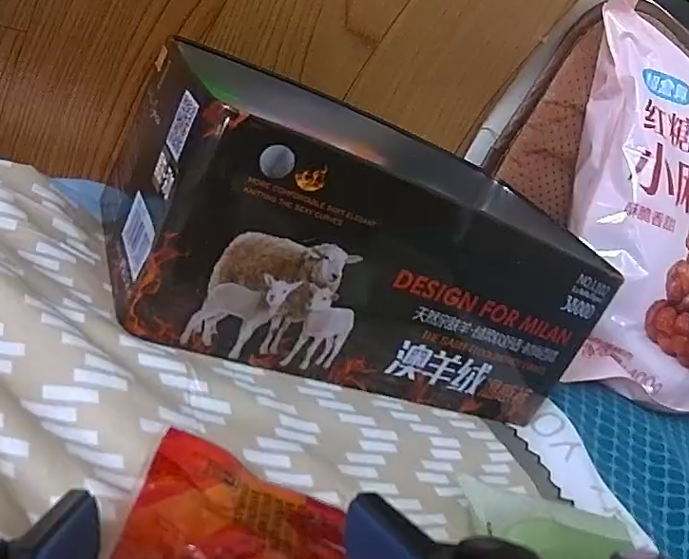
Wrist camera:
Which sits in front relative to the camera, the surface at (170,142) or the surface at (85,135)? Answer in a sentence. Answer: Between the surface at (85,135) and the surface at (170,142), the nearer to the camera turns out to be the surface at (170,142).
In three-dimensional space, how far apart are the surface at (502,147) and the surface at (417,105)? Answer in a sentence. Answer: Between the surface at (502,147) and the surface at (417,105), the distance is 65mm.
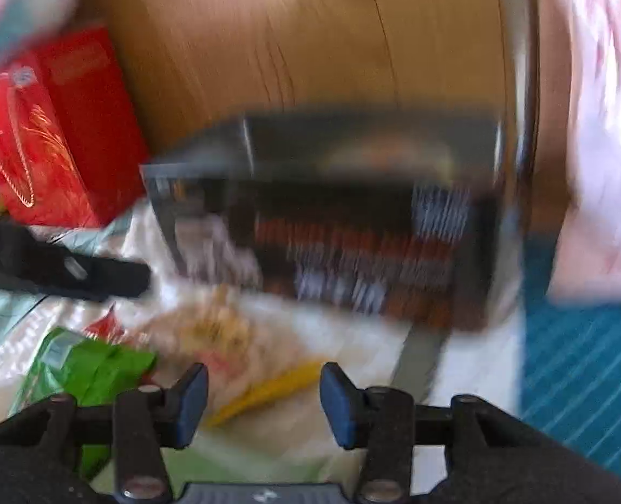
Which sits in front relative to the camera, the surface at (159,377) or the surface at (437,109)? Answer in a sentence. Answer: Between the surface at (437,109) and the surface at (159,377), the nearer to the camera turns out to be the surface at (159,377).
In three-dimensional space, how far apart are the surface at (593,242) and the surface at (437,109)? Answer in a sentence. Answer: Between the surface at (593,242) and the surface at (437,109), the distance is 148mm.
